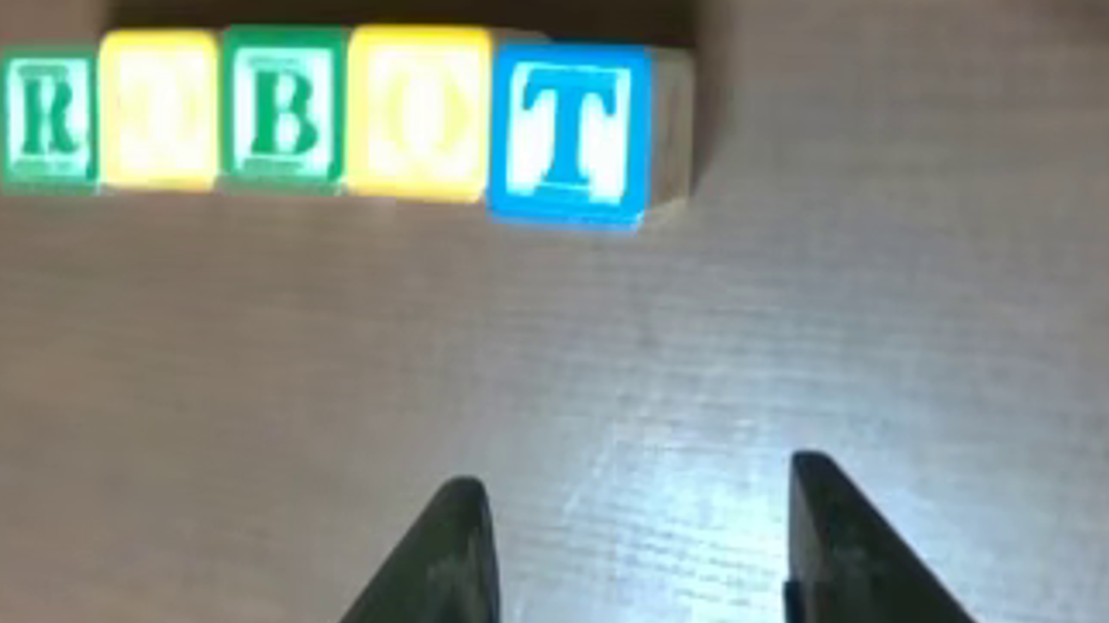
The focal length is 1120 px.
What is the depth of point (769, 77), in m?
0.21
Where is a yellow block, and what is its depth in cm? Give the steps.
Position in the image: (153, 63)
Edges: (158, 32), (158, 187)
Size in pixels = 187 - 32 = 155 px
True size ≈ 3.2 cm
Distance from the camera = focal length · true size / size in pixels = 1120 · 3.2 / 155 = 23.1 cm
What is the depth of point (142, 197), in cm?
26.9
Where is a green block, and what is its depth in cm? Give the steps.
Position in the image: (284, 63)
Edges: (285, 29), (285, 187)
Size in pixels = 187 - 29 = 158 px
True size ≈ 3.1 cm
Distance from the camera = focal length · true size / size in pixels = 1120 · 3.1 / 158 = 22.0 cm
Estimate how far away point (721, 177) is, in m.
0.22
